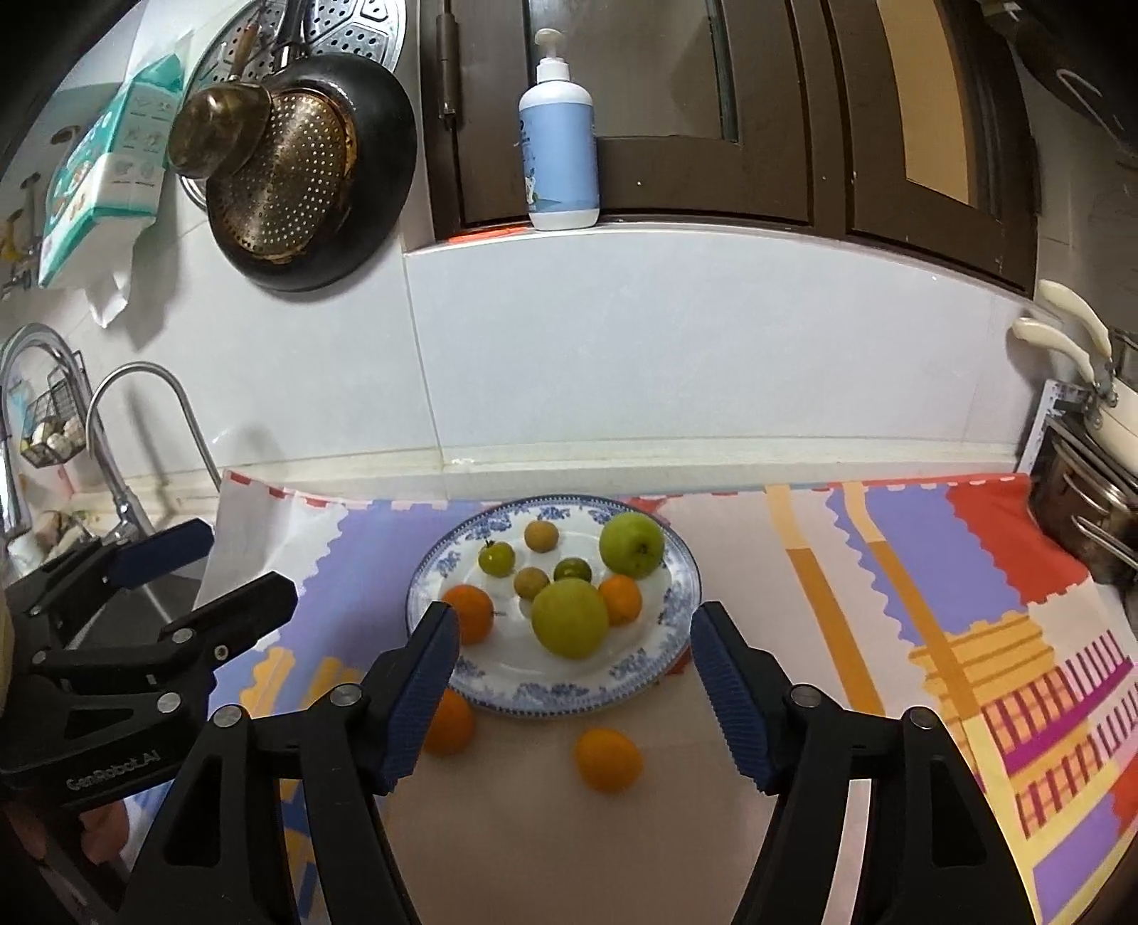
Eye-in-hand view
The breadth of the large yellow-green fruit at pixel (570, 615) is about 0.046 metres.
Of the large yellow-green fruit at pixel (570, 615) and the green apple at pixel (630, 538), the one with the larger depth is the green apple.
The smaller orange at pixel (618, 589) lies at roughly 0.285 metres from the camera.
